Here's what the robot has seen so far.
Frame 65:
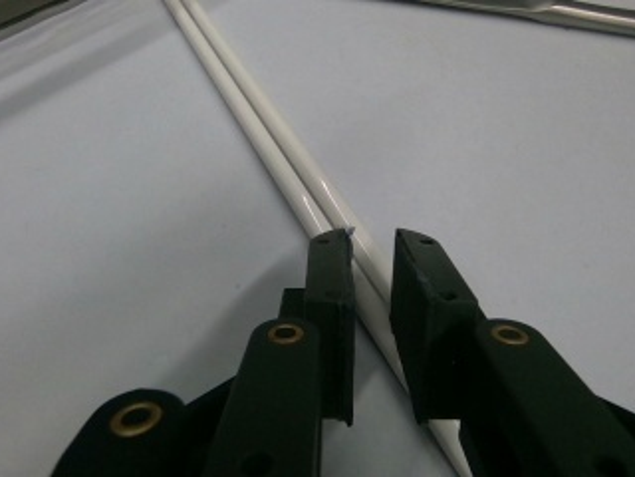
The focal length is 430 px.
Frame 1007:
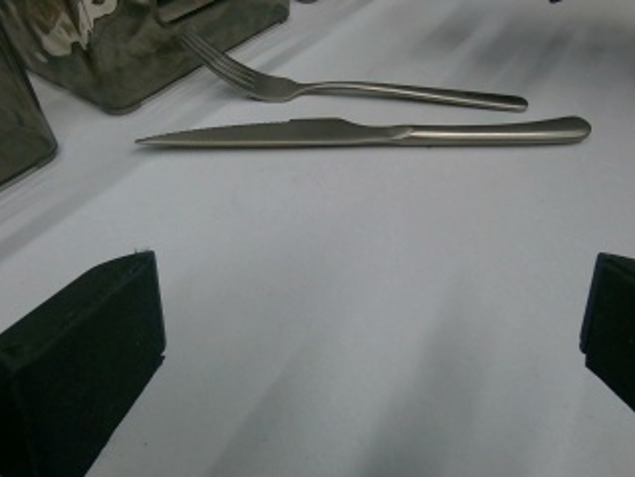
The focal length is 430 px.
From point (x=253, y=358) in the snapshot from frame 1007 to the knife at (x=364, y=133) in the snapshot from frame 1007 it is 12.5 centimeters.
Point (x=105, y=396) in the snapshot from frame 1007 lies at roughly 7.4 centimeters from the camera.
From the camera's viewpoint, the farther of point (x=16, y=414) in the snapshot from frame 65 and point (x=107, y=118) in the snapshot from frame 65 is point (x=107, y=118) in the snapshot from frame 65.
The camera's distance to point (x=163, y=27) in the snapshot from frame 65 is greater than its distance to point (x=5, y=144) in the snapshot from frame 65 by 2.6 centimeters.
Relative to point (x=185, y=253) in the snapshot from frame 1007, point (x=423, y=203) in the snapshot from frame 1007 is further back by 2.7 centimeters.
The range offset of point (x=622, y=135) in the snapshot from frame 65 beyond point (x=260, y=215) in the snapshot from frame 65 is 3.5 centimeters.
